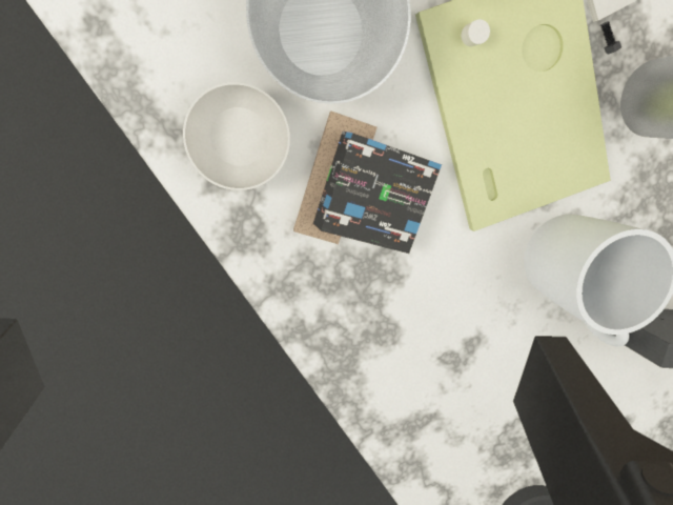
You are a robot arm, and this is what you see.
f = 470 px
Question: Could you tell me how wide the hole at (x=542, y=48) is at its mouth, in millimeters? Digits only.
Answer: 40

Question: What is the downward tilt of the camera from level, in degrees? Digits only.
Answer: 73

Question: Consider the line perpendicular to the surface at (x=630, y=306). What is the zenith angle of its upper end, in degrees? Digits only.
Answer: 89

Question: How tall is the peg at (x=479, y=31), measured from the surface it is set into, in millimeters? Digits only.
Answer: 15

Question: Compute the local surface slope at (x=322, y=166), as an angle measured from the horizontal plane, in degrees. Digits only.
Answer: 0

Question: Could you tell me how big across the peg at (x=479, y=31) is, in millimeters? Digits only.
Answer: 19

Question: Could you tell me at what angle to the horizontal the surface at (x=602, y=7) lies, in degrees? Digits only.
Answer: 1

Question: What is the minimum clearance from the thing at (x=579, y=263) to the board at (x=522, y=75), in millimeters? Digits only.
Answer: 18

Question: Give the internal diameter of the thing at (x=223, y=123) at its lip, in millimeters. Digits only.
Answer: 81

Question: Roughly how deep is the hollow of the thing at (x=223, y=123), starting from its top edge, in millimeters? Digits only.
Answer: 29

